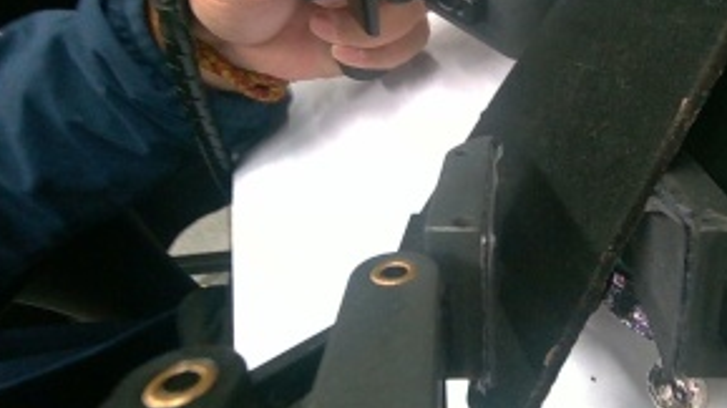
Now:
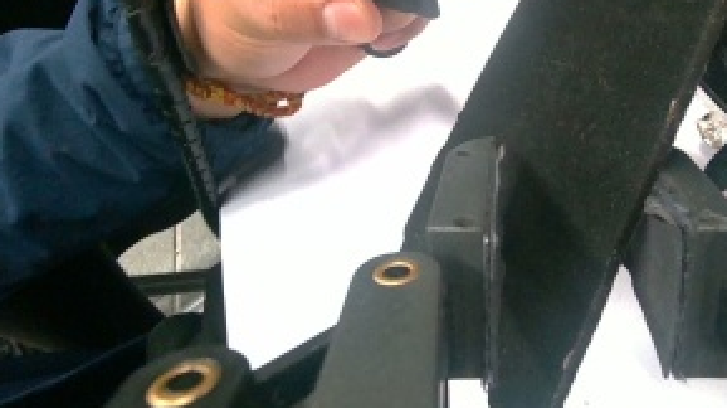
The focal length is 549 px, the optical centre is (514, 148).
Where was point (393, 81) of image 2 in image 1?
hidden
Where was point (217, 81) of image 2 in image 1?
[210, 47]
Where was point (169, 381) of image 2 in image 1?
on the gripper
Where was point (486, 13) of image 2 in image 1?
out of view
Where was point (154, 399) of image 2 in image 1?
on the gripper
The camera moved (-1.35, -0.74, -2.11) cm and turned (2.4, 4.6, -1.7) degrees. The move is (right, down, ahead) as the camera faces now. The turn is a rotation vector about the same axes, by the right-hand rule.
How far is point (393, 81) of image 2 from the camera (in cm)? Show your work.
In image 1: hidden, so can't triangulate
Depth by eye ≈ 30.1 cm
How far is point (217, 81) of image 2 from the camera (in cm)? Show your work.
In image 1: (210, 47)
Lens distortion: small
Without the rotation = (210, 47) rotated by (-2.4, -4.6, 1.7) degrees = (155, 56)
Parallax in x = 155 − 217 = -62 px
Pixels from centre = 155 − 514 = -359 px
Depth = (focal length × move right − pixels from centre × move ahead) ÷ parallax = (549 × (-1.35) − (-359) × (-2.11)) ÷ (-62) = (-741.15 − 757.49) ÷ (-62) = -1498.64 ÷ (-62) = 24.2 cm
